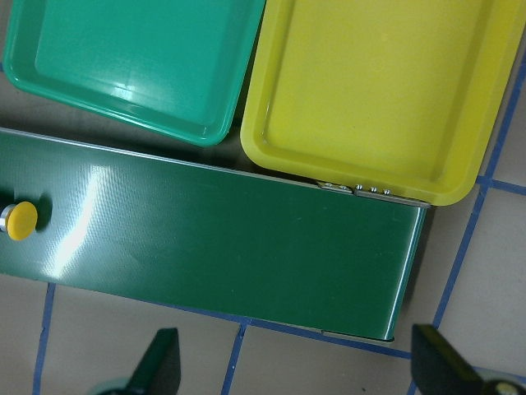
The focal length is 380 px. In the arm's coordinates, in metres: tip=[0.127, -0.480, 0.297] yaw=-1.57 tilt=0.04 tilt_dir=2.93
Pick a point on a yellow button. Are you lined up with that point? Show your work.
Yellow button: at (20, 221)
Spot straight below the gripper: (279, 226)
Offset right in the picture: about -0.251 m
Offset up in the picture: about 0.012 m
Picture right, in the arm's axes = (cos(yaw), sin(yaw)) = (cos(-1.57), sin(-1.57)) = (0.001, -1.000)
Picture up, in the arm's axes = (-sin(yaw), cos(yaw)) = (1.000, 0.001)
Move = offset right * picture right + offset up * picture up = -0.251 * (0.001, -1.000) + 0.012 * (1.000, 0.001) = (0.012, 0.251) m
New position = tip + move = (0.127, -0.480) + (0.012, 0.251) = (0.139, -0.229) m
Length of the move = sqrt(0.012^2 + 0.251^2) = 0.251 m
Lined up (within 0.02 m)? 0.251 >= 0.02, so no
